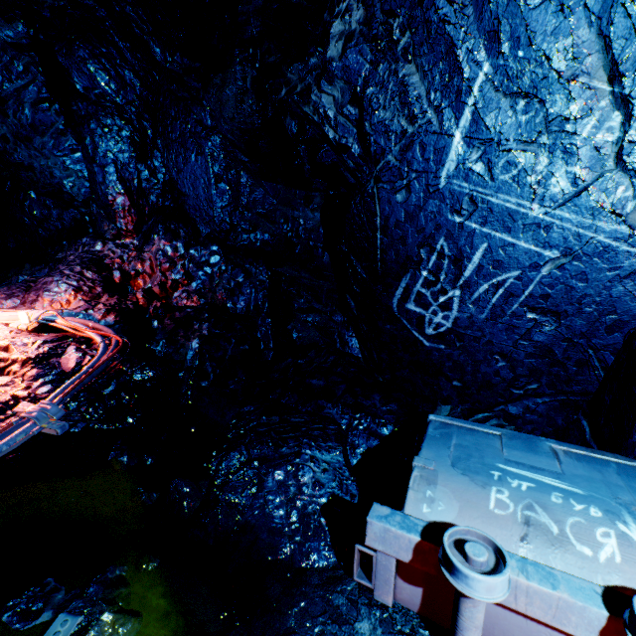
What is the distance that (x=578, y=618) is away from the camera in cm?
129

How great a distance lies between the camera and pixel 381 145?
222 cm

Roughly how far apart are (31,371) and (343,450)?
10.2 ft

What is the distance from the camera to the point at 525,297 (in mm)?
2303

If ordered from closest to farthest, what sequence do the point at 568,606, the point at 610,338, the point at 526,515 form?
the point at 568,606 → the point at 526,515 → the point at 610,338

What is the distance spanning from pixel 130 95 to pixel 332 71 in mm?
3788

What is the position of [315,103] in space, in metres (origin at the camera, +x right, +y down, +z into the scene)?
(-0.02, -1.56, 2.32)

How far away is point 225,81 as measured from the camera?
319 centimetres

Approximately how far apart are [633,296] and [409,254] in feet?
4.62

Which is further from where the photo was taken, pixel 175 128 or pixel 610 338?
pixel 175 128

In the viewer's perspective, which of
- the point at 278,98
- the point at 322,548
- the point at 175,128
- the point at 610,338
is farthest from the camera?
the point at 175,128

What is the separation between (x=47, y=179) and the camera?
538 cm

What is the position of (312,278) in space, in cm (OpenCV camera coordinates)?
(-7, -50, 406)

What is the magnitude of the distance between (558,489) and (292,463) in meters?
1.68

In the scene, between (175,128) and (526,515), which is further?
(175,128)

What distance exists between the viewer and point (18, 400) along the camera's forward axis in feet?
9.22

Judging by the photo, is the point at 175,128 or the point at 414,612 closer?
the point at 414,612

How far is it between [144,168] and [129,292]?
6.35 ft

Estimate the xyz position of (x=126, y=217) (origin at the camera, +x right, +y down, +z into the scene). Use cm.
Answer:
(-310, -164, 516)

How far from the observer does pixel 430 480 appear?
186 centimetres

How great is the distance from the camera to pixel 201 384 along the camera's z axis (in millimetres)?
3418

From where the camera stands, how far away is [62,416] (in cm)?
293

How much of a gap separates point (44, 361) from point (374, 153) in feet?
12.2
